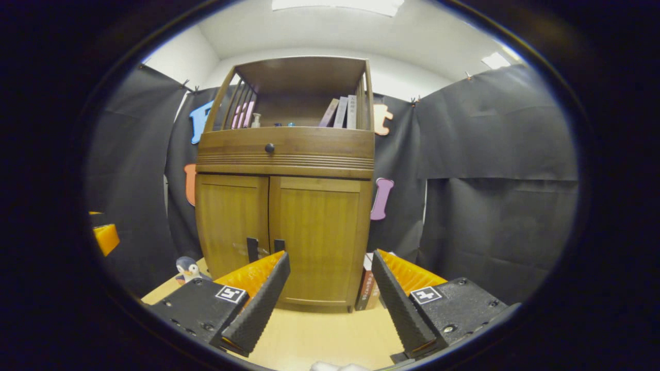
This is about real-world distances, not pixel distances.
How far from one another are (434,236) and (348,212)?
843mm

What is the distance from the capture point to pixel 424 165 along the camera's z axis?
40.74 inches

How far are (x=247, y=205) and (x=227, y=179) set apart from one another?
4.30 inches

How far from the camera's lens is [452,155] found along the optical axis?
76.4 cm

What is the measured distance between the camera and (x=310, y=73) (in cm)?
60.8

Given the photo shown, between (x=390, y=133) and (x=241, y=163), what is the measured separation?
3.358ft

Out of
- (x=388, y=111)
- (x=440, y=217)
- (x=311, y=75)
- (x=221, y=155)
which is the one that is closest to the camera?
(x=221, y=155)

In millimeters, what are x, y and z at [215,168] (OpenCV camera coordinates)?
(-349, -73, 406)

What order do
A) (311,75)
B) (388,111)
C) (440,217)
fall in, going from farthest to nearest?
(388,111) > (440,217) > (311,75)

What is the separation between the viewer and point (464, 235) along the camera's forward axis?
0.625m

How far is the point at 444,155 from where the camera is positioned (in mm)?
836

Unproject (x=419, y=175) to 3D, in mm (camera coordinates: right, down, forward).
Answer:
(647, -112, 1084)

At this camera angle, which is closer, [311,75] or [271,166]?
[271,166]

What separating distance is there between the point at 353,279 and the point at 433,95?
140.9 cm

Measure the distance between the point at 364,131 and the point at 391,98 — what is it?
103.2 centimetres

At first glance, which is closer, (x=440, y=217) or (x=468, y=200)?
(x=468, y=200)

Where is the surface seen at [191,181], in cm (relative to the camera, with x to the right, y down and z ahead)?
(-84.6, -5.3, 72.6)

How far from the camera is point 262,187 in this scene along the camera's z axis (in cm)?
43.0

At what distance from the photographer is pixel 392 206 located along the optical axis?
3.546 ft

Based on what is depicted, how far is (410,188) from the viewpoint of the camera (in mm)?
1102

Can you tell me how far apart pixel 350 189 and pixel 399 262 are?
1.076 feet

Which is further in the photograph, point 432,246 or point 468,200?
point 432,246

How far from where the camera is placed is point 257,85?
2.223 ft
